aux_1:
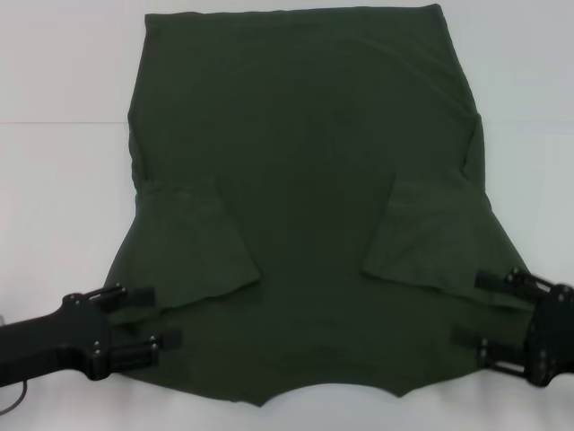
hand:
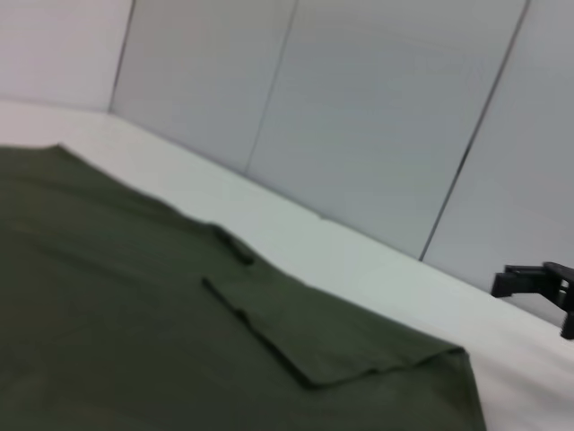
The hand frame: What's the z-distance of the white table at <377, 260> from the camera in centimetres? 80.9 cm.
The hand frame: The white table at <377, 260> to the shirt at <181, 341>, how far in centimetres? 44.8 cm.
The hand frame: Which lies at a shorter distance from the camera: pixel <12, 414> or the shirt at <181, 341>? Pixel <12, 414>.
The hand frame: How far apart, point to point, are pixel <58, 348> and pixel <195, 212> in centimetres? 39.4 cm.
